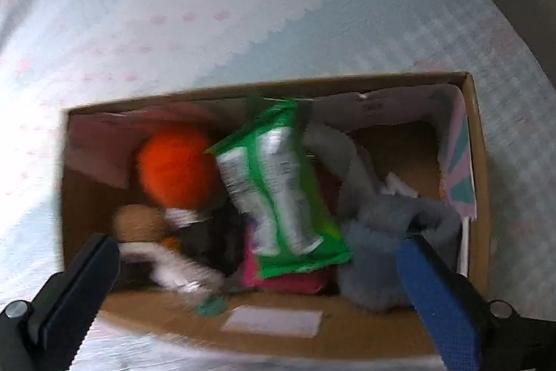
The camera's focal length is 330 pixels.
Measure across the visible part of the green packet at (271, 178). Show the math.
True span: about 10.5 cm
Endpoints: (251, 121), (304, 271)
Span in pixels = sqrt((304 - 251)^2 + (271 - 121)^2) = 159 px
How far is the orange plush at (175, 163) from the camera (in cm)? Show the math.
True span: about 6.6 cm
Endpoints: (167, 127), (186, 208)
Span in pixels = sqrt((186 - 167)^2 + (208 - 127)^2) = 83 px
Distance from the camera = focal length * true span / span in pixels = 330 * 6.6 / 83 = 26.2 cm
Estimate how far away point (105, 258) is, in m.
0.098
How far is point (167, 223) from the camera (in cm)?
27.9
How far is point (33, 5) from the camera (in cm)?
45.2
